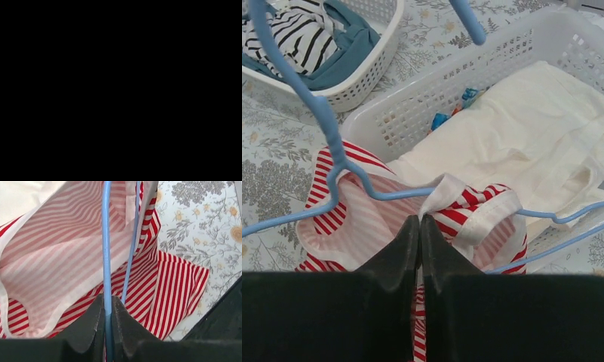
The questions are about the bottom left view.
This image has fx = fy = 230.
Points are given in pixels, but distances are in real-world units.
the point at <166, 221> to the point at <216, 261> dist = 5.1 inches
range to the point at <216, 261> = 18.8 inches
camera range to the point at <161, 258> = 17.3 inches
